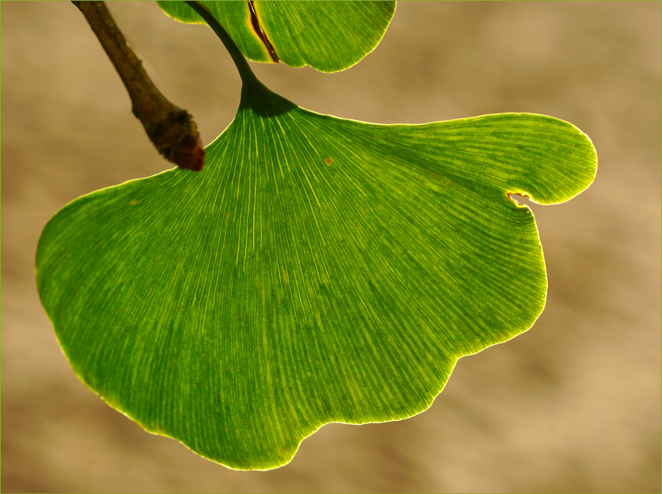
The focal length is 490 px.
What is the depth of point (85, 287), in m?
0.060
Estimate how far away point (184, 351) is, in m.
0.062
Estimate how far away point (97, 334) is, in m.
0.060
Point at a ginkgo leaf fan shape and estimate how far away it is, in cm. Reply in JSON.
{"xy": [303, 273], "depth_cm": 6.4}
